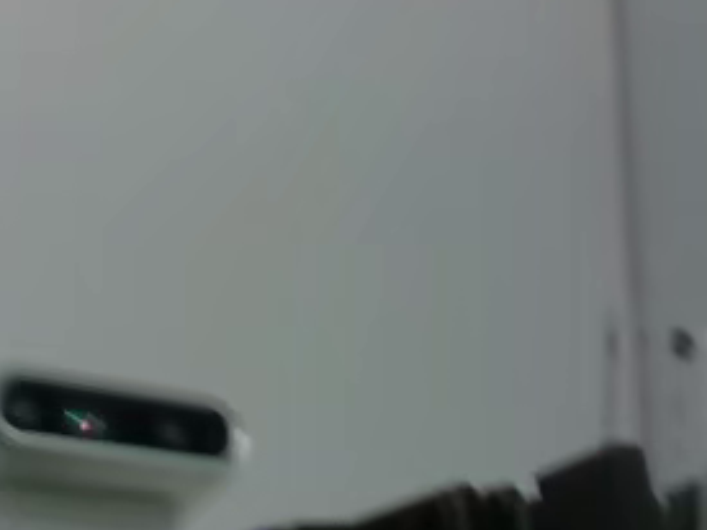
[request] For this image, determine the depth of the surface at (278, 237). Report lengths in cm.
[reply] 87.6 centimetres
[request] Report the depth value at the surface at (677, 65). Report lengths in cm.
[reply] 86.1 centimetres
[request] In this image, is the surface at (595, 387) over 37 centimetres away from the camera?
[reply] Yes
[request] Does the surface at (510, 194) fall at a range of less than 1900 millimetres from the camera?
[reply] Yes
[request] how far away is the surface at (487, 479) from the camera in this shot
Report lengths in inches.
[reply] 36.0 inches
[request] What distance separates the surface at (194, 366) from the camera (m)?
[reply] 0.863 metres
